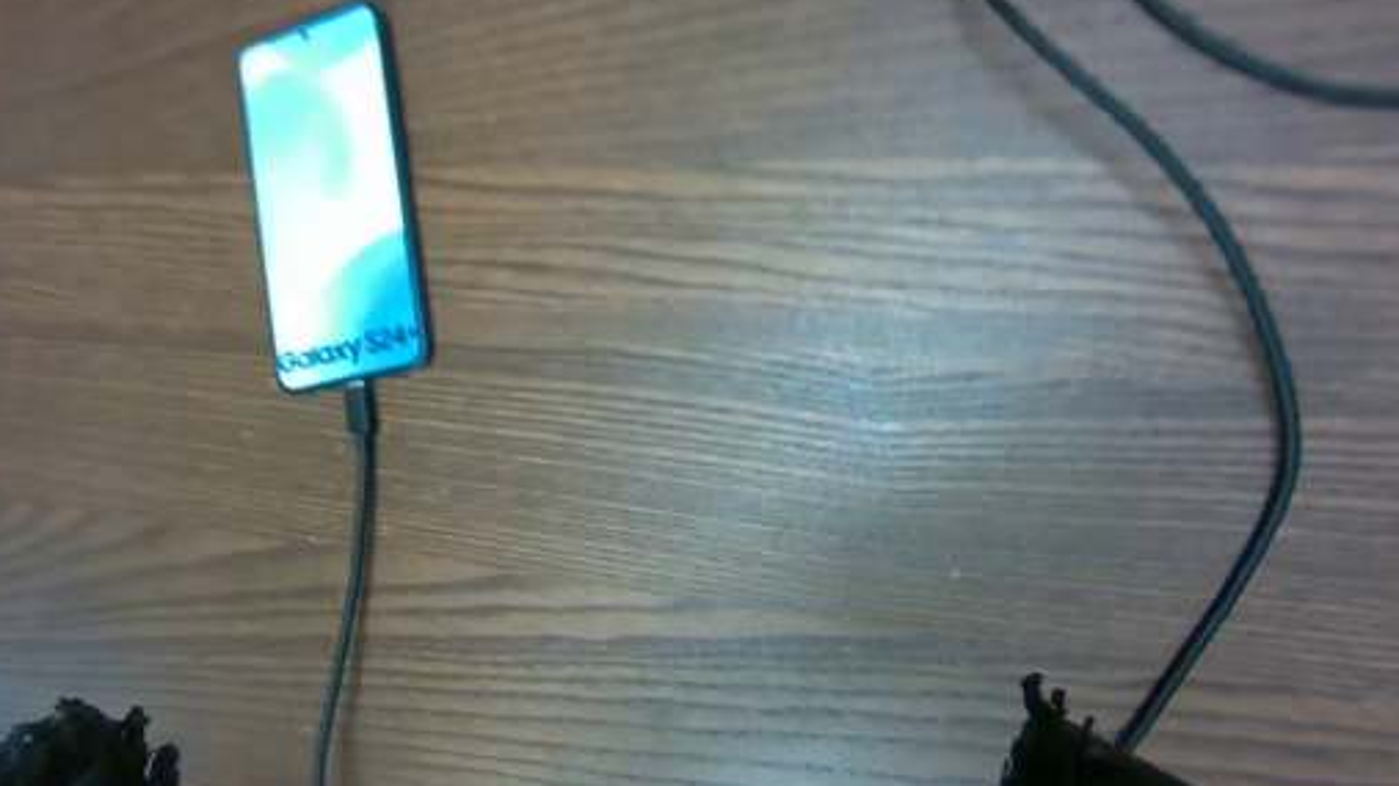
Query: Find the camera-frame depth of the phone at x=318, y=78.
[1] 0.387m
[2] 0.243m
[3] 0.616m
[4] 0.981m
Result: [1]
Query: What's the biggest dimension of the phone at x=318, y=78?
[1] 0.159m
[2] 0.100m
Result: [1]
